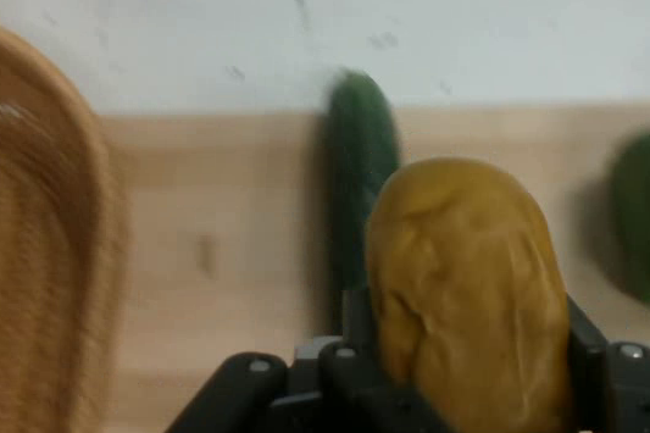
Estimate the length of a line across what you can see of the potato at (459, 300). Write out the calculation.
Real size ~ 4.0 cm
Opposite edges: (373, 308), (566, 292)
Size in the image = sqrt((566 - 373)**2 + (308 - 292)**2) = 194 px
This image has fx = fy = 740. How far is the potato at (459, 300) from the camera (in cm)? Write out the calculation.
Distance from the camera = focal length * real size / size in the image = 740 * 4.0 / 194 = 15.3 cm
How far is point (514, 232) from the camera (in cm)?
15.3
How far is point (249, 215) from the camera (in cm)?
37.5
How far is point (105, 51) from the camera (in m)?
0.413
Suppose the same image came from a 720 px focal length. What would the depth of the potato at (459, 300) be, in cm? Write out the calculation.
Distance from the camera = focal length * real size / size in the image = 720 * 4.0 / 194 = 14.8 cm
